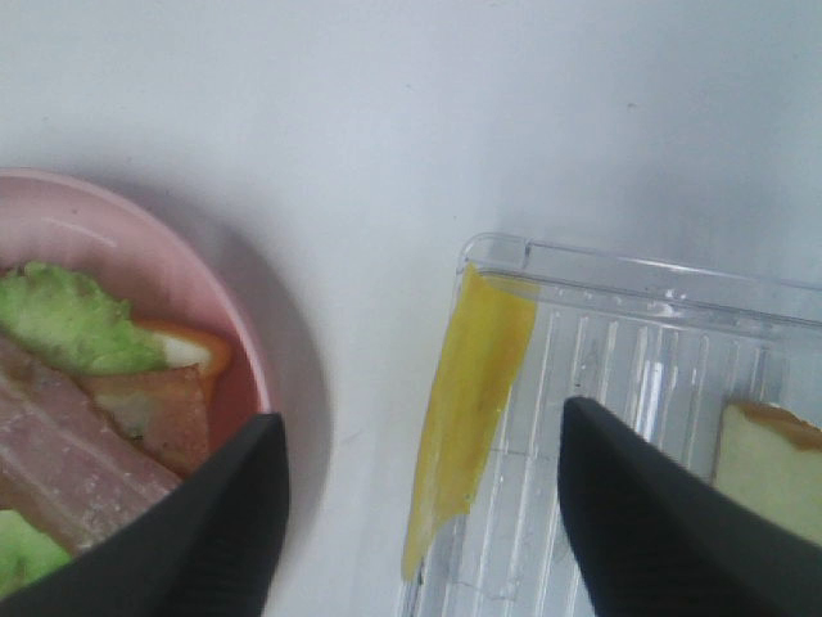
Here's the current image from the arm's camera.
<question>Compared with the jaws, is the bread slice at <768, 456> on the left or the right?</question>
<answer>Hmm, right.</answer>
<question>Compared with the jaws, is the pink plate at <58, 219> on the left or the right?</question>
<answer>Hmm, left.</answer>
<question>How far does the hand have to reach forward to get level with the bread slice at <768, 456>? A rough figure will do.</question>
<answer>The bread slice at <768, 456> is 7 cm ahead.</answer>
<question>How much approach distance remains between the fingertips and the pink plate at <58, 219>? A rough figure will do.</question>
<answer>Estimated 15 cm.</answer>
